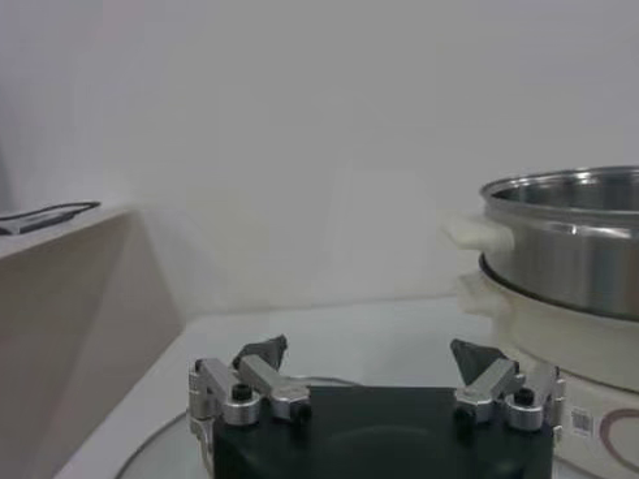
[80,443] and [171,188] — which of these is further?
[80,443]

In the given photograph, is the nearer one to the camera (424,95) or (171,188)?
(424,95)

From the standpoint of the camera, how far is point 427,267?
2.336 feet

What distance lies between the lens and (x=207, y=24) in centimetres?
65.5

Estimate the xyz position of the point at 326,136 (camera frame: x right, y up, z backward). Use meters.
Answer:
(0.012, 0.163, -0.678)

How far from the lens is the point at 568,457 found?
1.041 feet

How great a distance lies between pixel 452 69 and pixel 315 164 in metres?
0.26

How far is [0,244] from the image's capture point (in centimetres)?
47.9

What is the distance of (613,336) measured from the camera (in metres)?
0.27

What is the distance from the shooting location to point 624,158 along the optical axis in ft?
2.10

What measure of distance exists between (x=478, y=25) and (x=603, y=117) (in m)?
0.24

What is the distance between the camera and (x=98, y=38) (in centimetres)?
67.3

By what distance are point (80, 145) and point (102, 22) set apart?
0.19 metres

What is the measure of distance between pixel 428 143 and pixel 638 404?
18.86 inches

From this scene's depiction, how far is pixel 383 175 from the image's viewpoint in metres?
0.69

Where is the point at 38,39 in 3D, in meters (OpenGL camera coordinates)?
(-0.423, 0.302, -0.681)

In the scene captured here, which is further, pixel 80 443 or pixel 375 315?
pixel 80 443

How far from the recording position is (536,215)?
30.3cm

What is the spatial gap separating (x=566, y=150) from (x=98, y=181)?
0.76 m

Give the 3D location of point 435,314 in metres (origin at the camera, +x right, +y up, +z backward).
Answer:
(0.180, -0.115, -0.648)

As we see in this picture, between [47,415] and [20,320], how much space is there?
19.0cm
